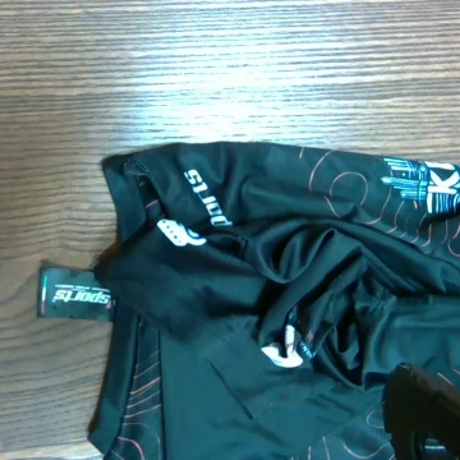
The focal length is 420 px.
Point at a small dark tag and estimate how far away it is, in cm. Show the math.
Pixel: (72, 298)
Edge pixels: (38, 291), (111, 297)
Size in the image = sqrt((111 - 38)^2 + (297 - 291)^2) = 73 px
Real size ≈ 4.2 cm
Depth = focal length * real size / size in the image = 420 * 4.2 / 73 = 24.2 cm
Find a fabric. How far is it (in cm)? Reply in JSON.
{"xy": [418, 262], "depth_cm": 25.7}
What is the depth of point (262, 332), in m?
0.248
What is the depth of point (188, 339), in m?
0.245
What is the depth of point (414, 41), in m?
0.247
